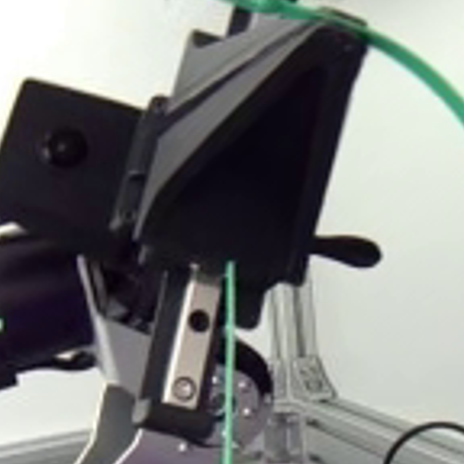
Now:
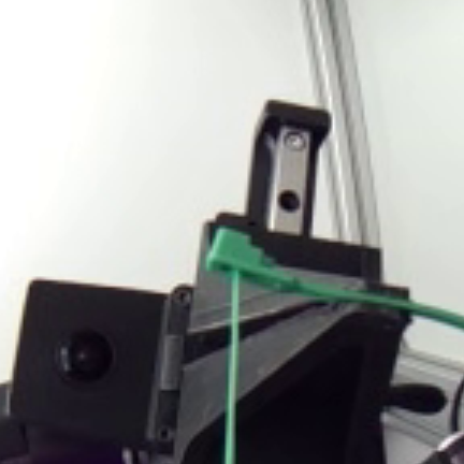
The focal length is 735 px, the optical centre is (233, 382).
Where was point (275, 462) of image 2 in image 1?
moved
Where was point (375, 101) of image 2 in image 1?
hidden
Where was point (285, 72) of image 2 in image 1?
hidden
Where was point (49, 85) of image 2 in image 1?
out of view
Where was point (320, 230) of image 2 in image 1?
hidden
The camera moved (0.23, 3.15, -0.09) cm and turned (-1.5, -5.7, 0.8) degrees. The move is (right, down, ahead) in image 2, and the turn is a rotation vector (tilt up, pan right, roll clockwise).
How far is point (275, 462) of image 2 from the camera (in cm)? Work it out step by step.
In image 1: it moved, so can't triangulate
Estimated depth ~ 18.2 cm
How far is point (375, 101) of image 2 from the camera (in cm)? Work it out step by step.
In image 1: hidden, so can't triangulate
Estimated depth ~ 72.7 cm
